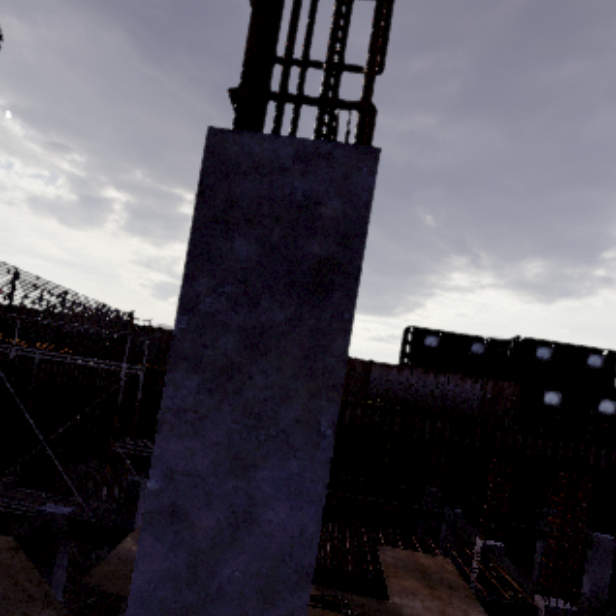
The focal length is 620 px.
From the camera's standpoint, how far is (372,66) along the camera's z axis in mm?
2293

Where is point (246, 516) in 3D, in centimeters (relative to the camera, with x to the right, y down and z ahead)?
(-21, 70, 201)

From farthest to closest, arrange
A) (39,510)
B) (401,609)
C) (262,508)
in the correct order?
(39,510)
(401,609)
(262,508)

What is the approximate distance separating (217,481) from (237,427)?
195mm

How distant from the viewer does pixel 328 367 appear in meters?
2.08

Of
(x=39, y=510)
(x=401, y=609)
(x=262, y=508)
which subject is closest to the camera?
(x=262, y=508)

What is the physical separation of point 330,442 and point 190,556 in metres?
0.61

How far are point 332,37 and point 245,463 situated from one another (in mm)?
1528

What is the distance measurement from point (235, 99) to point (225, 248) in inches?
22.3

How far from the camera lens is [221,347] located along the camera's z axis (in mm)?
2102

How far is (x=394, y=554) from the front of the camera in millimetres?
13517

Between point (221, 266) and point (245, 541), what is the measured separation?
3.07 feet

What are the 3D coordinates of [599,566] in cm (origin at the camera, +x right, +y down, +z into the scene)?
(979, 878, 2061)

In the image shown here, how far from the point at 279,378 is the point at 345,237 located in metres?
0.53

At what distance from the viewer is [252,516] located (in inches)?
79.2

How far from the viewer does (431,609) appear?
1010 centimetres

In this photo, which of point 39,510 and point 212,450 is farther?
point 39,510

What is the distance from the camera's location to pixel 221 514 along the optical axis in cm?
202

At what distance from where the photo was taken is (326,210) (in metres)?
2.16

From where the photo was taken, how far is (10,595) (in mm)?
7679

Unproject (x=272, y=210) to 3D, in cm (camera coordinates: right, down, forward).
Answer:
(-13, -33, 216)

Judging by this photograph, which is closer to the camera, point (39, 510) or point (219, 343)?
point (219, 343)
